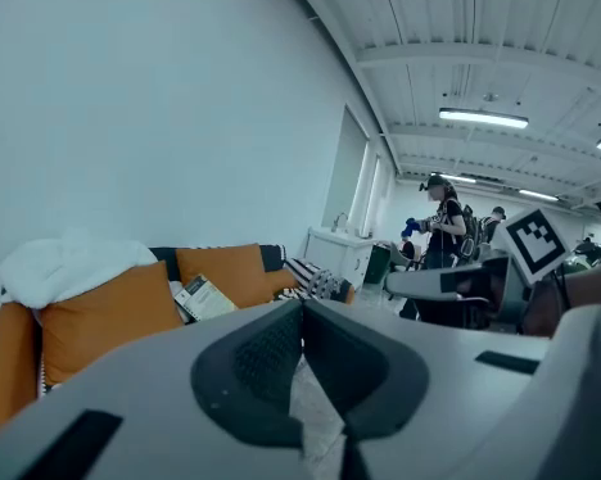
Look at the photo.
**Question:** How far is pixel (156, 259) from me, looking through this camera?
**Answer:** Depth: 761 millimeters.

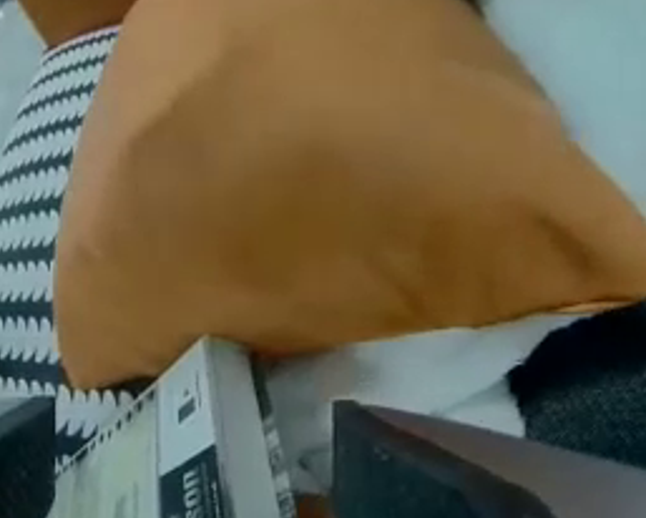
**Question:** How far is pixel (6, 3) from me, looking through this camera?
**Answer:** Depth: 966 millimeters.

